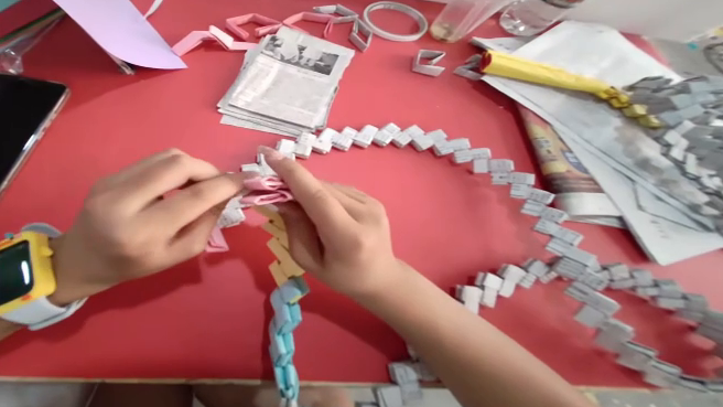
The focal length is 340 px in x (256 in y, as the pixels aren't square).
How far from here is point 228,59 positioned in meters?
0.34

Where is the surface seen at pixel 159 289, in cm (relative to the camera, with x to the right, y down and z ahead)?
(-15.3, 8.9, 25.1)

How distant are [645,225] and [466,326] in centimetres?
28.9

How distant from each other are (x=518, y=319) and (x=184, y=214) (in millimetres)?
329

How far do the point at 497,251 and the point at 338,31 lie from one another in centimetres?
36.8

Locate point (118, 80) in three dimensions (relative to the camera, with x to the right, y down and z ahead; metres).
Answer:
(-0.239, -0.160, 0.278)

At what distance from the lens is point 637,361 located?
1.208ft

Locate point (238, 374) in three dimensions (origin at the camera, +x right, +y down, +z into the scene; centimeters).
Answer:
(-9.1, 16.1, 26.5)

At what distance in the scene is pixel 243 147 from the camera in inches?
12.25

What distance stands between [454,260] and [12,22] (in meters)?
0.54

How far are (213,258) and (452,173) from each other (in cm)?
27.1

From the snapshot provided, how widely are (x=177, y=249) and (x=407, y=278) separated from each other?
14.7 cm

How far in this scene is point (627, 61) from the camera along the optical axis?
55.9cm

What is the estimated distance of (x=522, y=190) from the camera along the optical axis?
392 millimetres

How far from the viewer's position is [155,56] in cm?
28.9

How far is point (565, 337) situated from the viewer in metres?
0.38

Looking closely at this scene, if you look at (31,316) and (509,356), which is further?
(509,356)

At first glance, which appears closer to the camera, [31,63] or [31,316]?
[31,316]

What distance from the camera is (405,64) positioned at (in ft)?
1.40

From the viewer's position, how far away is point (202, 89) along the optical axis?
0.31 m
